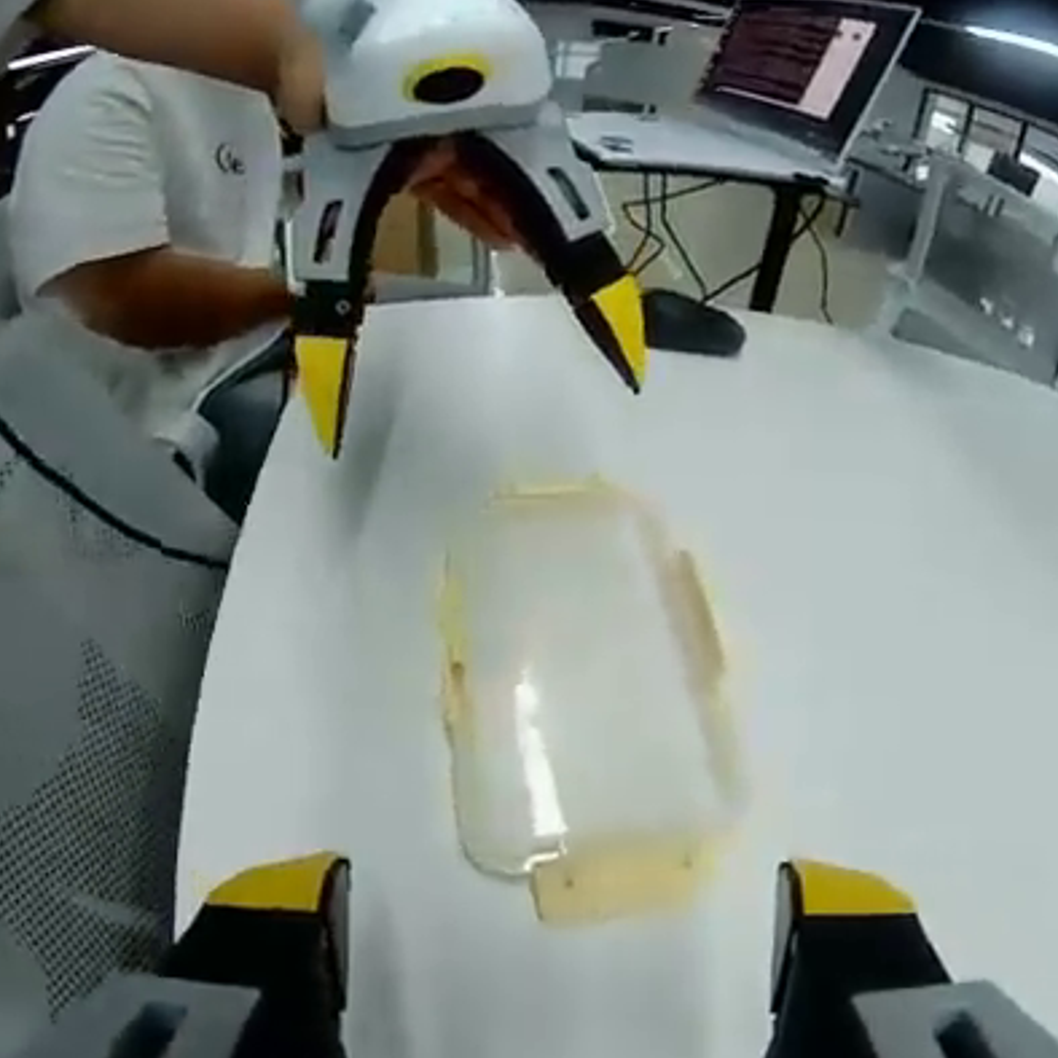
The physical width of the container at pixel (575,696) comes out to 11.6 cm.
